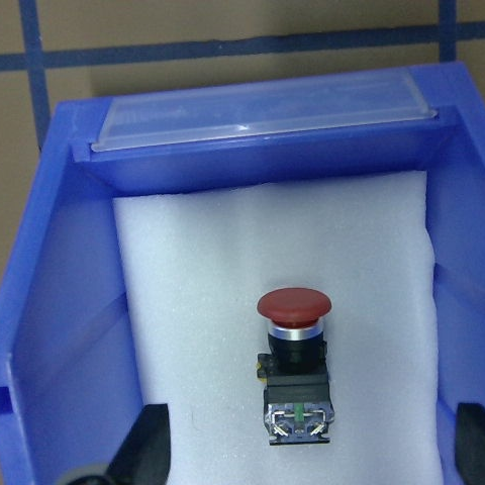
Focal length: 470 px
**Question:** how long the red-capped button in real life
In cm, please. A rough figure will do.
**Answer:** 4

**Question:** What's the range from the camera to the red-capped button? In cm, please. A rough figure will do.
**Answer:** 23

